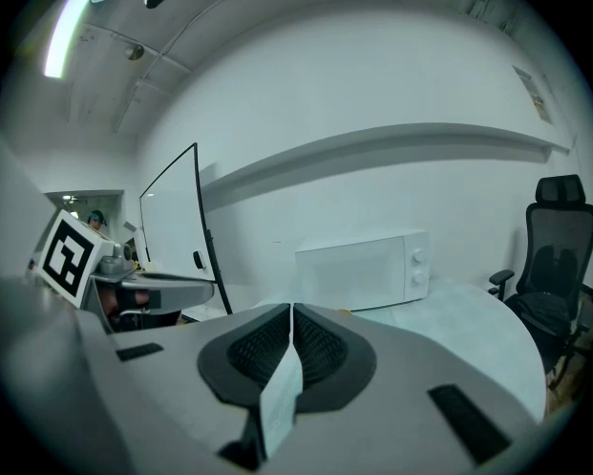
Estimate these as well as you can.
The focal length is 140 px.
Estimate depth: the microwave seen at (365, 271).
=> approximately 43.2 cm
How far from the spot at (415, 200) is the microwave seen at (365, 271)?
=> approximately 58.0 cm
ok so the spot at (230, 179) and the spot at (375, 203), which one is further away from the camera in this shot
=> the spot at (230, 179)
